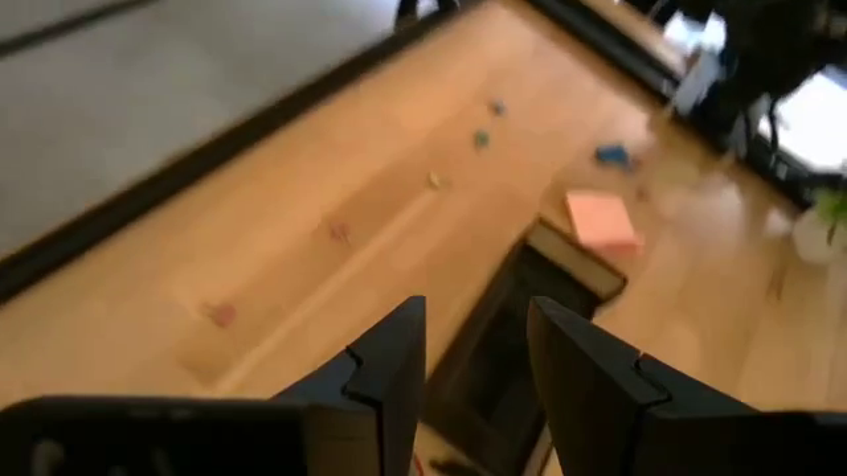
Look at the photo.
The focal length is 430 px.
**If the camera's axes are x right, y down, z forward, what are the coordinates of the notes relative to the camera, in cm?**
(19.8, -2.5, 48.2)

